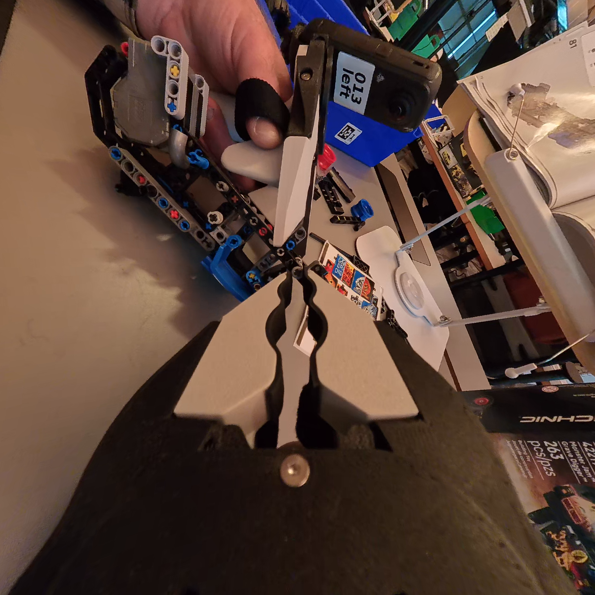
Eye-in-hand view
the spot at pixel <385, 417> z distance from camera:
6 cm
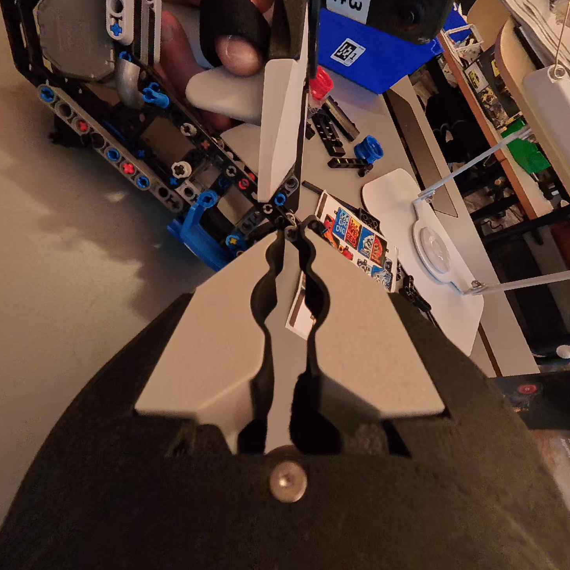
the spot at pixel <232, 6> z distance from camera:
13 cm
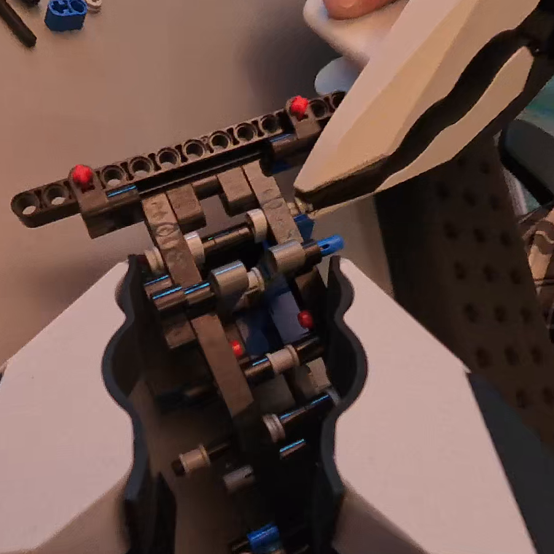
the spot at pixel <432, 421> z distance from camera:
8 cm
